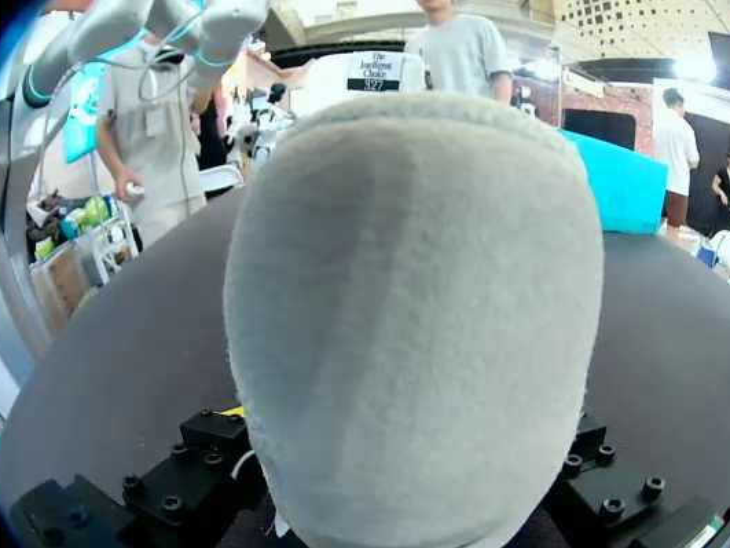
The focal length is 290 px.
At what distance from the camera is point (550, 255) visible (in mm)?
38

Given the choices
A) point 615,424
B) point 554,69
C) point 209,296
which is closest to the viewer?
point 615,424

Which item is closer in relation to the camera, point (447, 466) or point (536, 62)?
point (447, 466)

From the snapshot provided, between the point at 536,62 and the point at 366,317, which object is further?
the point at 536,62

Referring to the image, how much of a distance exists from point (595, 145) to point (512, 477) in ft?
1.385

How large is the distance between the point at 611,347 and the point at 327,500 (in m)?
0.199

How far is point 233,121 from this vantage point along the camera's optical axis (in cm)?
357.3

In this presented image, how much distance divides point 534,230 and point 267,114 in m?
3.113

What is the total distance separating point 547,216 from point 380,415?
0.130 ft

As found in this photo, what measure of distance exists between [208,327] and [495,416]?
217 mm

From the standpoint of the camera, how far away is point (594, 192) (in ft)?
0.991

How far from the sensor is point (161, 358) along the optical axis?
16.9cm

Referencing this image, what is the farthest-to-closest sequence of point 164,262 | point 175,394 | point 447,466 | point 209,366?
1. point 164,262
2. point 209,366
3. point 175,394
4. point 447,466

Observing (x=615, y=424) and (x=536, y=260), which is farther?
(x=615, y=424)

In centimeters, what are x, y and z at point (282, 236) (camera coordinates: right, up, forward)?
(-1.3, 0.6, 4.4)

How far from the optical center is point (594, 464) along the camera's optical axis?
4.5 cm

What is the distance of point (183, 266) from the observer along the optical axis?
31.6 cm

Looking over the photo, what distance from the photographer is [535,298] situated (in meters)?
0.038

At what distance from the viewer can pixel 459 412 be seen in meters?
0.038

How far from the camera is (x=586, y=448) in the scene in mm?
53

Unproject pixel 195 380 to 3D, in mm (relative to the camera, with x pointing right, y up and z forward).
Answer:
(-108, -64, 150)

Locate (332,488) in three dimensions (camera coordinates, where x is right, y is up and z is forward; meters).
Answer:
(-0.007, -0.038, 0.041)

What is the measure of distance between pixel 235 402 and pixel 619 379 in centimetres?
22.6
